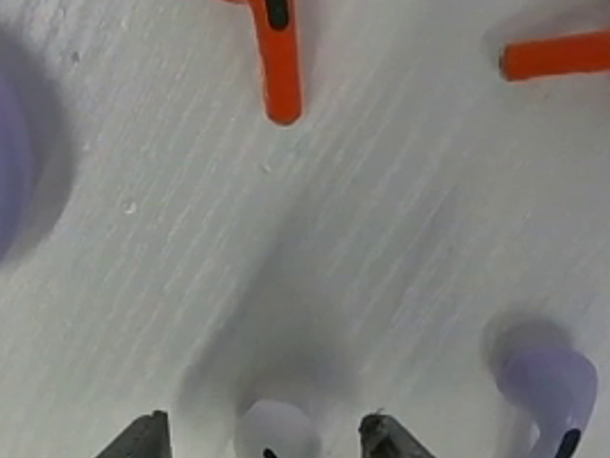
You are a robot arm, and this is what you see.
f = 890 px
[request] How far away does the point at (x=132, y=325) sit from the point where this was shot?
[reply] 0.153 metres
[request] For the log: distance between the point at (x=561, y=14) and the point at (x=243, y=121)?
[reply] 0.052 metres
[request] Compute the depth of the point at (x=243, y=121) in camera coordinates.
[reply] 0.145 metres
[request] Camera distance of the point at (x=14, y=128)?
[reply] 0.131 metres
[request] How far back from the lens is the point at (x=264, y=434)?
[reply] 0.153 metres
[request] Is the separation between the point at (x=561, y=14) and the camera under 0.32 metres? Write 1 for yes and 0 for no.
[reply] 1
[request] How far does the point at (x=577, y=289) lie from the point of view of this shot?
[reply] 0.153 metres
[request] Work out how far the point at (x=51, y=363) is from the camera's viewpoint.
[reply] 0.155 metres
